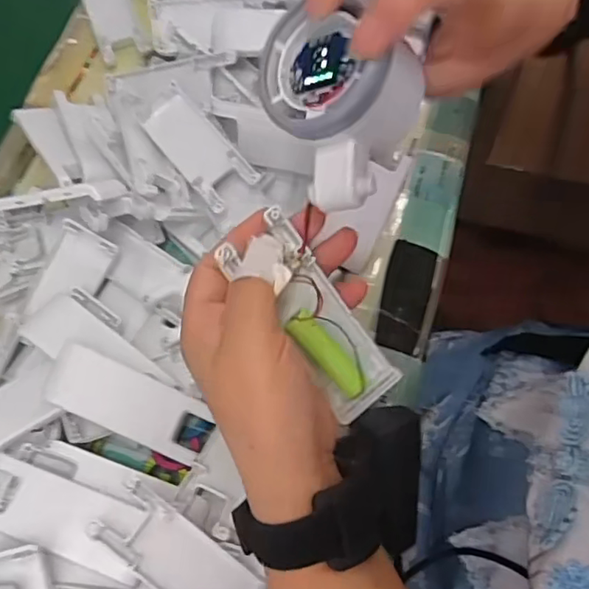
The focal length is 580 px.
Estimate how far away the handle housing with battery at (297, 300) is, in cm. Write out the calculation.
Opposite edges: (228, 243), (358, 415)
Real size ≈ 10.3 cm
Size in the image = √((358 − 228)² + (415 − 243)²) = 216 px
Distance from the camera = focal length × real size ÷ size in the image = 580 × 10.3 ÷ 216 = 27.7 cm
